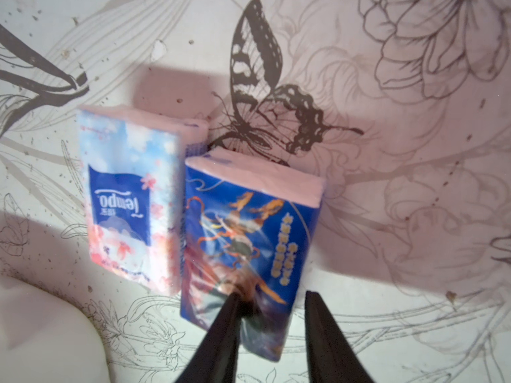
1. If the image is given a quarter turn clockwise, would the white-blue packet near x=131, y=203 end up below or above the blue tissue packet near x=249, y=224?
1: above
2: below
1
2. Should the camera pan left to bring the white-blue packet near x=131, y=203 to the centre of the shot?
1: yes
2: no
1
